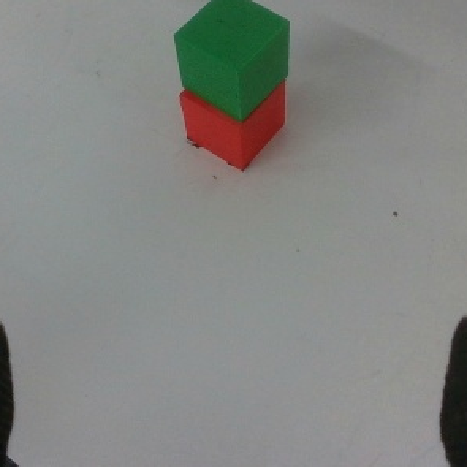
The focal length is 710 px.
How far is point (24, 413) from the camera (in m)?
0.406
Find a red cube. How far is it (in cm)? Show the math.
Pixel: (235, 140)
Edge pixels: (187, 132), (284, 123)
Apparent size = √((284 - 187)² + (132 - 123)²) = 97 px
True size ≈ 6.7 cm
Distance = focal length × true size / apparent size = 710 × 6.7 / 97 = 49.0 cm
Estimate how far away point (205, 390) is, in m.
0.406
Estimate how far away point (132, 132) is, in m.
0.508
